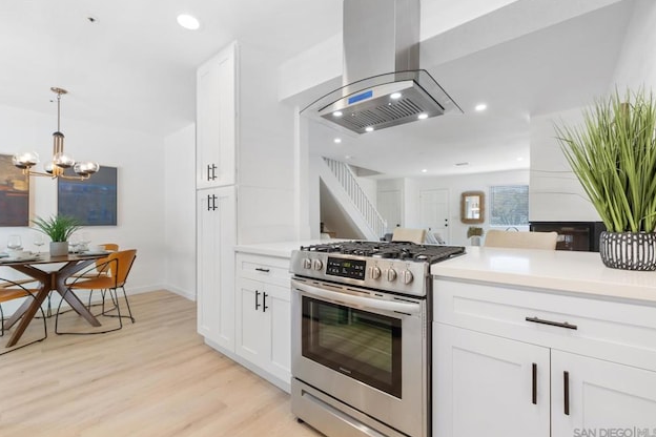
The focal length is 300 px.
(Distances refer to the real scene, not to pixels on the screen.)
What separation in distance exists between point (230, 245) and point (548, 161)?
380 cm

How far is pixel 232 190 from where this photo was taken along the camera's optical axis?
2317 mm

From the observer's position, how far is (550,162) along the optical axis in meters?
3.66

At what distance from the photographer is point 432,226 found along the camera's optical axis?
959 centimetres

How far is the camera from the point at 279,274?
6.24ft

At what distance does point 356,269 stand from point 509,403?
2.48 feet

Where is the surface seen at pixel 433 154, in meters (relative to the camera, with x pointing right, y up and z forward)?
(2.10, 1.26, 5.96)

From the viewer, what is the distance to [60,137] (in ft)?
10.4

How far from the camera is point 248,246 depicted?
7.13ft

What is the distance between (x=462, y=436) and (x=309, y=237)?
1.94 meters

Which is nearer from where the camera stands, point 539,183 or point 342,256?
point 342,256

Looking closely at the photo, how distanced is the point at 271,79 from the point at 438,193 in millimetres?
7983

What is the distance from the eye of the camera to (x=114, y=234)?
411cm

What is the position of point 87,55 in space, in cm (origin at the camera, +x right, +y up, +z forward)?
(-193, 132, 240)

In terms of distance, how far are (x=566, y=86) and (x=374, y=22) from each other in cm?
238

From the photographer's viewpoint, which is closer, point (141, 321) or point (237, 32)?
point (237, 32)

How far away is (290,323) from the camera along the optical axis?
69.8 inches

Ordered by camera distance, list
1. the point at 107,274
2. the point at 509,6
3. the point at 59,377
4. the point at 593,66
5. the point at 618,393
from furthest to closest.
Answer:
the point at 107,274
the point at 593,66
the point at 59,377
the point at 509,6
the point at 618,393

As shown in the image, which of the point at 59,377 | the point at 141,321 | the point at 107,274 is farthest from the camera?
the point at 107,274

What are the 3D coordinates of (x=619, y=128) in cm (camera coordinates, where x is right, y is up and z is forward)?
(108, 33, 111)

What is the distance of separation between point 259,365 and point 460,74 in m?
2.87

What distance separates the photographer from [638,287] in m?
0.88

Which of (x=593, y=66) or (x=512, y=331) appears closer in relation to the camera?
(x=512, y=331)
